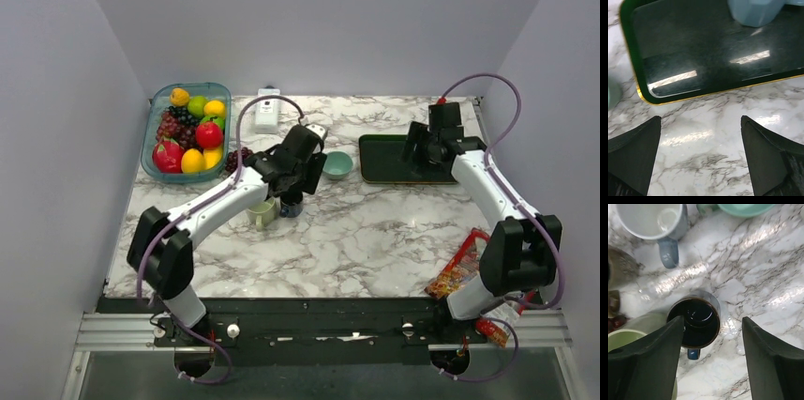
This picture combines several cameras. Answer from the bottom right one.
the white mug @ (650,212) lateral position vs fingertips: left 0.08 meters
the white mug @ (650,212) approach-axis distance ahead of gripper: 0.15 meters
